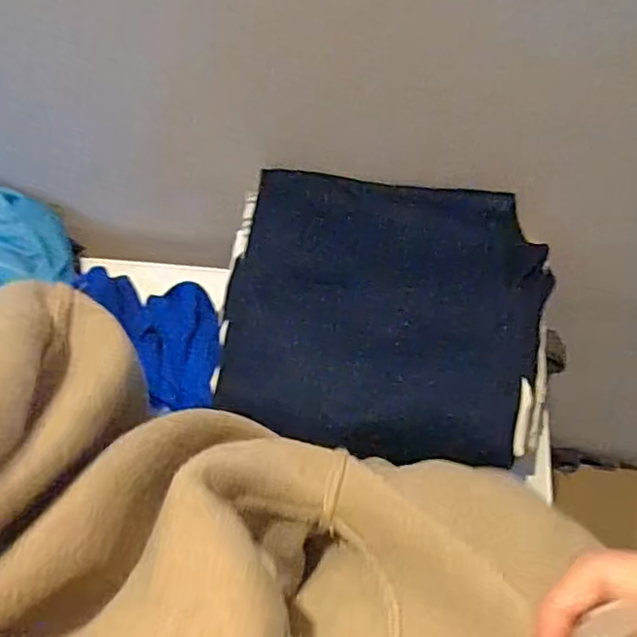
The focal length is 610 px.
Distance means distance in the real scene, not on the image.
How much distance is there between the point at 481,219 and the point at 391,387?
19.3cm

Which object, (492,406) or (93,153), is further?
(93,153)

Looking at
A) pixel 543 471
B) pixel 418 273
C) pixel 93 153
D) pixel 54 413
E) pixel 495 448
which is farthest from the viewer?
pixel 93 153

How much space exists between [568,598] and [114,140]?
28.10 inches

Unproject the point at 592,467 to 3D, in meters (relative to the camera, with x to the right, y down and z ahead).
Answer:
(0.561, 0.303, 1.187)

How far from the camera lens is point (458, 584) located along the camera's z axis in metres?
0.307

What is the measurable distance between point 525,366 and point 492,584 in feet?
0.957

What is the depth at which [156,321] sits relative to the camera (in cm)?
68.4

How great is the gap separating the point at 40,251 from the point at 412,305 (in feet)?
1.358

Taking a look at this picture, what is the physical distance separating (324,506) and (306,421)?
0.612 feet

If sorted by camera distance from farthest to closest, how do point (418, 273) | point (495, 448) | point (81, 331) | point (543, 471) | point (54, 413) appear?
1. point (543, 471)
2. point (418, 273)
3. point (495, 448)
4. point (81, 331)
5. point (54, 413)

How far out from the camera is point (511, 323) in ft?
1.867

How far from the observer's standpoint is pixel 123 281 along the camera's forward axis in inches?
29.35

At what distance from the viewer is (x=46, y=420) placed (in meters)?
0.327

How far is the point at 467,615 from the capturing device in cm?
29.4

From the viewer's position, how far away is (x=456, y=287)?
59.6 centimetres

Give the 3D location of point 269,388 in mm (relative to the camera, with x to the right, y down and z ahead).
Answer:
(-44, 66, 577)

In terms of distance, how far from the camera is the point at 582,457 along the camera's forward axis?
1203 mm

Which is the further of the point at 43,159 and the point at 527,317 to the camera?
the point at 43,159

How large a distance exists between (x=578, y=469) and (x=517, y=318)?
0.775m

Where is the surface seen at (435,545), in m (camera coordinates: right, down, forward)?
(0.066, 0.128, 0.332)

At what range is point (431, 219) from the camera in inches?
24.55

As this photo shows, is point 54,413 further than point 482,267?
No
